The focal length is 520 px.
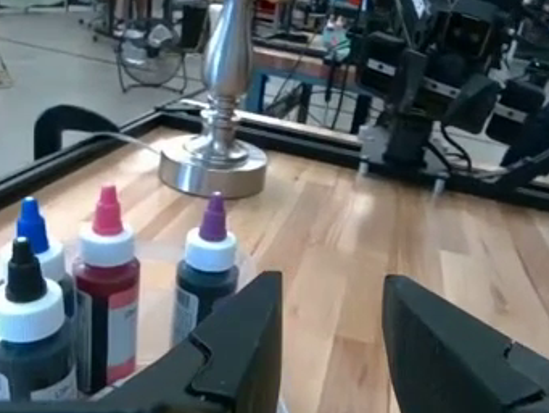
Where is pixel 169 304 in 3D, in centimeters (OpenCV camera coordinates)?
(-7.9, 7.4, 39.8)

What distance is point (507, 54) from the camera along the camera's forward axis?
543 mm

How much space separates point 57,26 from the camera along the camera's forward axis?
533.7 centimetres

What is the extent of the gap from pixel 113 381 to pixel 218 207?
11.5 cm

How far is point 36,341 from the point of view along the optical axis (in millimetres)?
219

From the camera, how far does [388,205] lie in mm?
656

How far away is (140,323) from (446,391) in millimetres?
324

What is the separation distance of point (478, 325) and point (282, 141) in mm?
718

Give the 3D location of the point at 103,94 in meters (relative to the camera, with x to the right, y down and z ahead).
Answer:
(-1.334, -0.877, 4.145)

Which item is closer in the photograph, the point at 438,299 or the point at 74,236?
the point at 438,299

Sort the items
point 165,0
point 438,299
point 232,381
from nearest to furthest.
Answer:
point 232,381 < point 438,299 < point 165,0

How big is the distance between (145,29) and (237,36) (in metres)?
4.511

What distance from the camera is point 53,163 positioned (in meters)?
0.567

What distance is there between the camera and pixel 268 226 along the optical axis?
54.6 centimetres

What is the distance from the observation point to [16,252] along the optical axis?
21.7cm

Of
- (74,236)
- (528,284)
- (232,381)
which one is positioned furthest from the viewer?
(528,284)

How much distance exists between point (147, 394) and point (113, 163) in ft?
2.005

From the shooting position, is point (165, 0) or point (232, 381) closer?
point (232, 381)

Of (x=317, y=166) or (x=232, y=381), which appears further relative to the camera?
(x=317, y=166)

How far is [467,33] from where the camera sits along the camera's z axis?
1.729 feet

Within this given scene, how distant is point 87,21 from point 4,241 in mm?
5735

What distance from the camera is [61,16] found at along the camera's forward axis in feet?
18.424

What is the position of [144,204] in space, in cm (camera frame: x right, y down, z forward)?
(-13.5, -0.2, 54.8)
